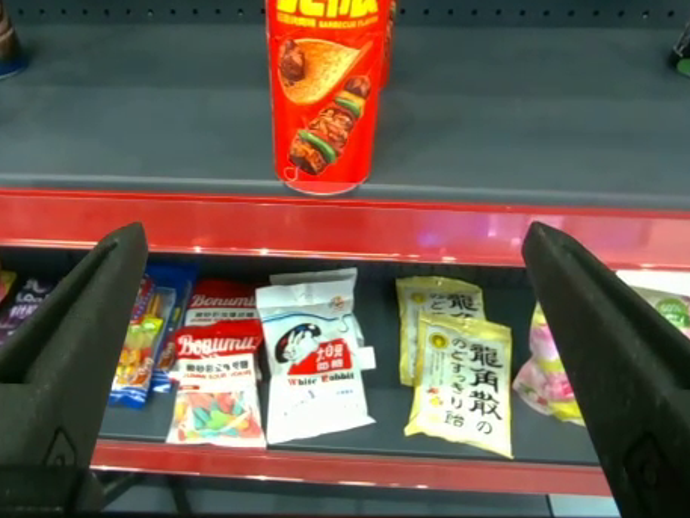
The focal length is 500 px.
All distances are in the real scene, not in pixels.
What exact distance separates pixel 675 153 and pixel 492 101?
0.13m

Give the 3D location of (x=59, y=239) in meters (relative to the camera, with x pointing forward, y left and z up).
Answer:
(0.324, 0.197, 0.013)

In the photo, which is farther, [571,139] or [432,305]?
[432,305]

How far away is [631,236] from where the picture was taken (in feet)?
1.12

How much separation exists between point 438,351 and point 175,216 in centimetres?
47.9

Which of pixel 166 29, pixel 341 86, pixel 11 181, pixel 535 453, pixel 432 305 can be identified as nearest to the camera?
pixel 341 86

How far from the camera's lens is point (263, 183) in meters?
0.32

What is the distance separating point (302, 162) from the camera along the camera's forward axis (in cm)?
30.3

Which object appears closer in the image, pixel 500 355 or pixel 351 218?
pixel 351 218

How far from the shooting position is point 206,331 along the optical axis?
68.9 centimetres

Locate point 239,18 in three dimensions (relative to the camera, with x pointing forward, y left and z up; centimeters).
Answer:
(53.0, 11.5, 26.1)

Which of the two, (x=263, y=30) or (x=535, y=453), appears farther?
(x=535, y=453)

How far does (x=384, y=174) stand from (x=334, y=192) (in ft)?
0.13

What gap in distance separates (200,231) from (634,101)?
14.65 inches

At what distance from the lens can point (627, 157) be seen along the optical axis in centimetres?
37.4

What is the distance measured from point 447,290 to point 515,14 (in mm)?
398

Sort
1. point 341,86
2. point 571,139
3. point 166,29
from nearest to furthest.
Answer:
point 341,86 < point 571,139 < point 166,29

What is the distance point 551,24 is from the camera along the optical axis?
54.9 cm

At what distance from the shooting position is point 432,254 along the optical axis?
0.34m

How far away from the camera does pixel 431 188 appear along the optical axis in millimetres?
330

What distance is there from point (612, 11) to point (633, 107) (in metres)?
0.18

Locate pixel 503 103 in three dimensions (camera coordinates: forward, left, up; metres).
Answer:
(0.424, -0.130, 0.128)

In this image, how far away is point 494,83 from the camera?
0.45m
